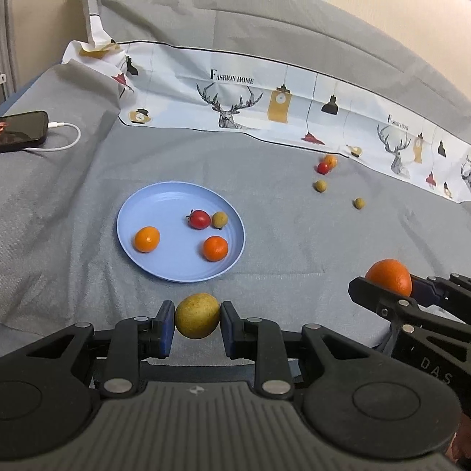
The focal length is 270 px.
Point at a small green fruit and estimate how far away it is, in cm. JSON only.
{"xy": [219, 219], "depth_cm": 42.1}
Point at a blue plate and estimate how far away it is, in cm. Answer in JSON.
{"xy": [170, 270], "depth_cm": 36.8}
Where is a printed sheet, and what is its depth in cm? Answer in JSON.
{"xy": [279, 105], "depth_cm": 67.1}
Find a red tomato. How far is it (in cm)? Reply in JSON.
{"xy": [198, 219], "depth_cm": 41.0}
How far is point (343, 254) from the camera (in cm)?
44.6
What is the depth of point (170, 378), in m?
0.30
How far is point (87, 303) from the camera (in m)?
0.32
